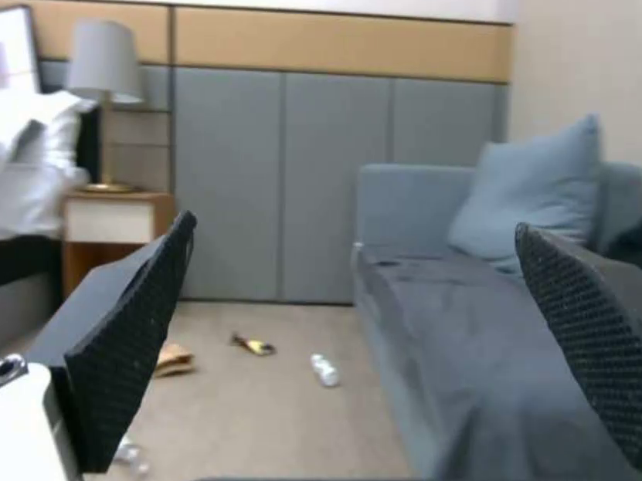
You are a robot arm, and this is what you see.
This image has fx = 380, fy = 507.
I wonder if the point at column 33, row 144 is further away from the camera than the sofa at column 452, row 302. True or false?
true
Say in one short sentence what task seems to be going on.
A robot or hand-held gripper seems to be tidying up items scattered on the floor.
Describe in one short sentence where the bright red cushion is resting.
The cushion is blue-grey rather than bright red, and it rests on the sofa.
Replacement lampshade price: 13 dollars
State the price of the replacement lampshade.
13 dollars
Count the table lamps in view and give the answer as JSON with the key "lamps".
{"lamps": 1}
